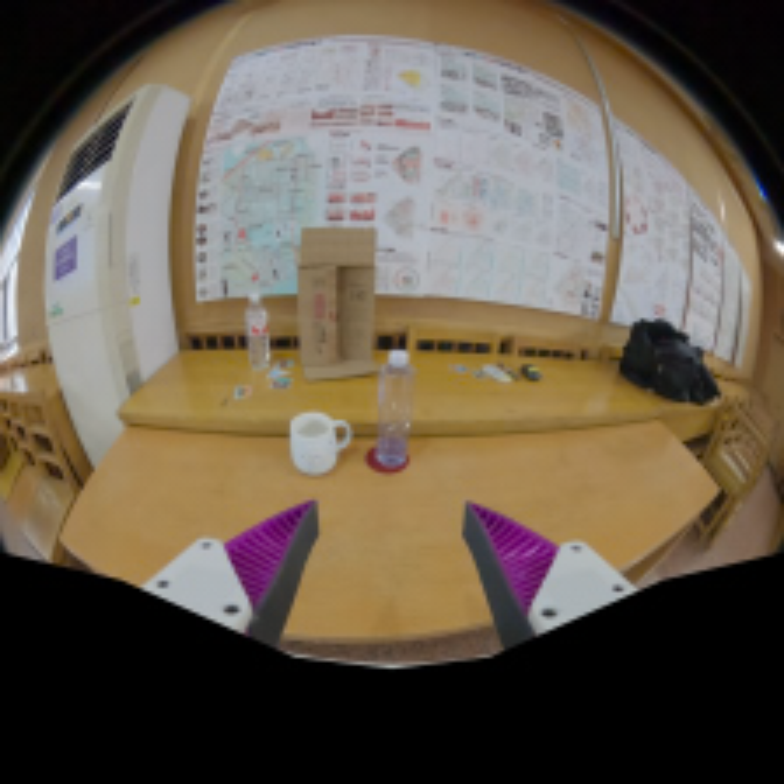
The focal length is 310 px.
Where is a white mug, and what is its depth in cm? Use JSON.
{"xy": [313, 446], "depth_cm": 52.3}
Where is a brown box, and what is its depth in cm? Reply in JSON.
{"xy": [337, 299], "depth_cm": 86.1}
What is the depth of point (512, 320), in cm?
111.9
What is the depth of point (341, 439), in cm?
66.1
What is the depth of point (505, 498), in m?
0.543
